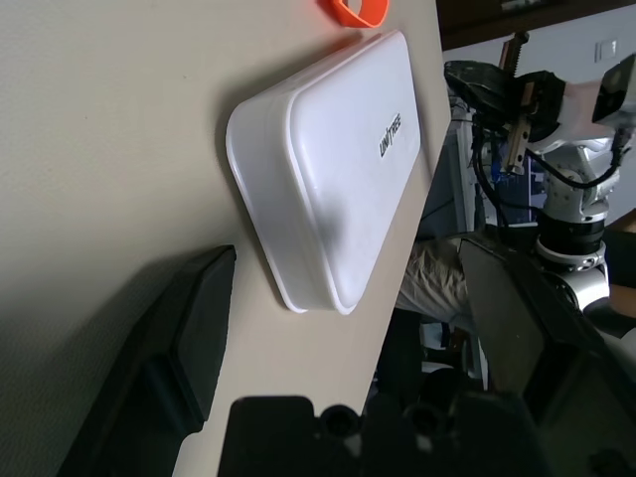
Prompt: how far is it the spot at pixel x=168, y=379 to the spot at pixel x=243, y=328
(in inches) Tell me briefly.
Response: 2.7 in

Prompt: Which one is closer to the lens, the spot at pixel x=243, y=328 or the spot at pixel x=168, y=379, in this image? Tell me briefly.
Response: The spot at pixel x=168, y=379 is closer.

Prompt: Which object lies further away from the lens, the spot at pixel x=474, y=275 or the spot at pixel x=334, y=207? Tell me briefly.
Response: The spot at pixel x=334, y=207, it's more distant.

Prompt: Is it the spot at pixel x=560, y=266 or the spot at pixel x=142, y=121 that's closer to the camera? Tell me briefly.
Response: The spot at pixel x=142, y=121 is closest.

Prompt: Tell me if the spot at pixel x=91, y=56 is nearer to the camera than 1.9 in.
Response: No

